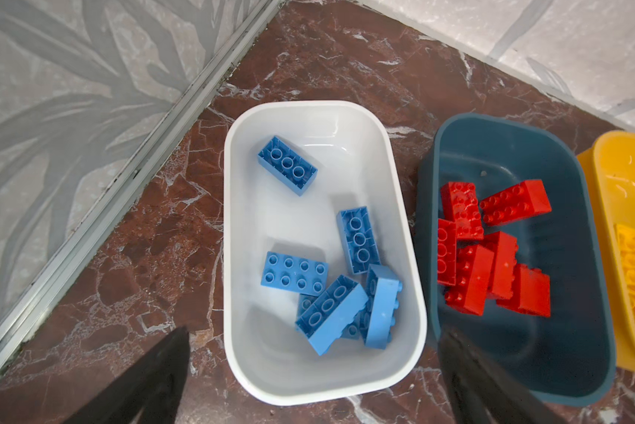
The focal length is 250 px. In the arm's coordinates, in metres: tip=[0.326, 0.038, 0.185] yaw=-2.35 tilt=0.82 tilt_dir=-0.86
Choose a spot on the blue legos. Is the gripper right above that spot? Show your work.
Blue legos: pixel (293, 275)
Where the gripper would land: (295, 315)
Error right in the image ≈ -0.004 m
Error up in the image ≈ 0.035 m
Image right, in the arm's axes = (cos(yaw), sin(yaw)) = (cos(-2.35), sin(-2.35)) = (-0.703, -0.711)
Image up, in the arm's axes = (-sin(yaw), cos(yaw)) = (0.711, -0.703)
Move = error right × image right + error up × image up = -0.004 × (-0.703, -0.711) + 0.035 × (0.711, -0.703) = (0.028, -0.022) m
Target = tip + move = (0.326, 0.038) + (0.028, -0.022) = (0.354, 0.016) m
Length of the move = √(0.028² + (-0.022)²) = 0.036 m
Lined up (within 0.02 m)? 0.036 ≥ 0.02, so no
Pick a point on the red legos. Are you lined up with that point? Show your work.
Red legos: pixel (472, 279)
Where the gripper would land: (295, 315)
Error right in the image ≈ 0.176 m
Error up in the image ≈ 0.031 m
Image right, in the arm's axes = (cos(yaw), sin(yaw)) = (cos(-2.35), sin(-2.35)) = (-0.703, -0.711)
Image up, in the arm's axes = (-sin(yaw), cos(yaw)) = (0.711, -0.703)
Move = error right × image right + error up × image up = 0.176 × (-0.703, -0.711) + 0.031 × (0.711, -0.703) = (-0.102, -0.147) m
Target = tip + move = (0.326, 0.038) + (-0.102, -0.147) = (0.224, -0.109) m
Length of the move = √((-0.102)² + (-0.147)²) = 0.179 m
Lined up (within 0.02 m)? 0.179 ≥ 0.02, so no
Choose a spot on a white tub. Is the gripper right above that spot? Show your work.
White tub: pixel (317, 383)
Where the gripper would land: (295, 315)
Error right in the image ≈ 0.015 m
Error up in the image ≈ -0.041 m
Image right, in the arm's axes = (cos(yaw), sin(yaw)) = (cos(-2.35), sin(-2.35)) = (-0.703, -0.711)
Image up, in the arm's axes = (-sin(yaw), cos(yaw)) = (0.711, -0.703)
Move = error right × image right + error up × image up = 0.015 × (-0.703, -0.711) + (-0.041) × (0.711, -0.703) = (-0.040, 0.018) m
Target = tip + move = (0.326, 0.038) + (-0.040, 0.018) = (0.286, 0.056) m
Length of the move = √((-0.040)² + 0.018²) = 0.044 m
Lined up (within 0.02 m)? 0.044 ≥ 0.02, so no
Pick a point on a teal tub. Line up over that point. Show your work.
Teal tub: pixel (576, 363)
Where the gripper would land: (295, 315)
Error right in the image ≈ 0.249 m
Error up in the image ≈ -0.036 m
Image right, in the arm's axes = (cos(yaw), sin(yaw)) = (cos(-2.35), sin(-2.35)) = (-0.703, -0.711)
Image up, in the arm's axes = (-sin(yaw), cos(yaw)) = (0.711, -0.703)
Move = error right × image right + error up × image up = 0.249 × (-0.703, -0.711) + (-0.036) × (0.711, -0.703) = (-0.201, -0.152) m
Target = tip + move = (0.326, 0.038) + (-0.201, -0.152) = (0.125, -0.114) m
Length of the move = √((-0.201)² + (-0.152)²) = 0.252 m
Already lined up (within 0.02 m)? 0.252 ≥ 0.02, so no
